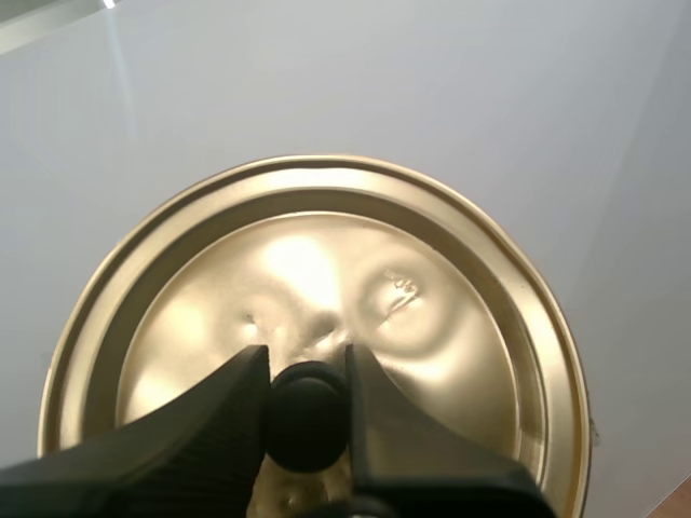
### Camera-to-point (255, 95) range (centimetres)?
About 47.6 centimeters from the camera.

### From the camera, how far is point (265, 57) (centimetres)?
Estimated at 48.3 centimeters.

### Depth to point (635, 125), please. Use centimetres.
Approximately 50.8 centimeters.

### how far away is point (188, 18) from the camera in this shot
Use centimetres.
Close to 48.0 centimeters.

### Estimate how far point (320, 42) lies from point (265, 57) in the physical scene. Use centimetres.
Estimated: 6.7 centimeters.

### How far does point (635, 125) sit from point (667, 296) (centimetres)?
Around 21.5 centimeters.

